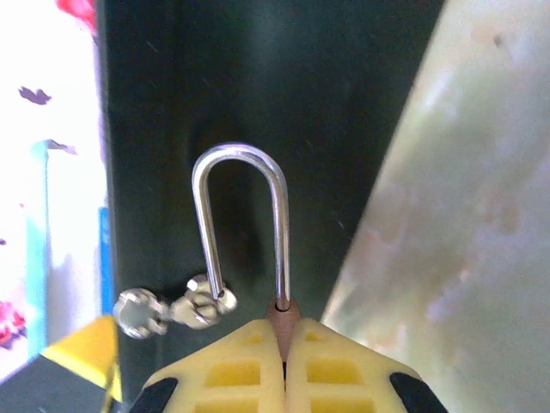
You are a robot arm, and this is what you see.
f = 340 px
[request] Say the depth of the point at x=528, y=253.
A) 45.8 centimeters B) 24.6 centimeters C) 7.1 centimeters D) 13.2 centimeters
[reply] C
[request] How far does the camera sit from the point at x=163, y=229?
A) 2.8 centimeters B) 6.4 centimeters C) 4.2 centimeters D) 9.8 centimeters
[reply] D
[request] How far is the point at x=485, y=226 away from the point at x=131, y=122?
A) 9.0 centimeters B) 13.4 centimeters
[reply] A
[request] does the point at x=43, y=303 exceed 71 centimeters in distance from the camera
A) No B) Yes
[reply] A
